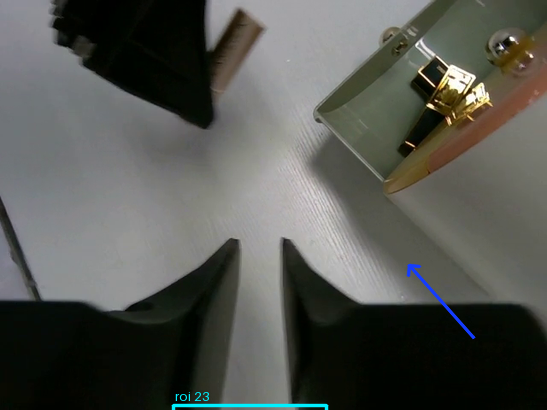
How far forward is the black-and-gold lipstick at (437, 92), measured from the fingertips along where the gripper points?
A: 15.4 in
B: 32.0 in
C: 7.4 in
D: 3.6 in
C

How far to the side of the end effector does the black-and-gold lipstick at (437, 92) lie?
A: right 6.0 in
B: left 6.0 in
A

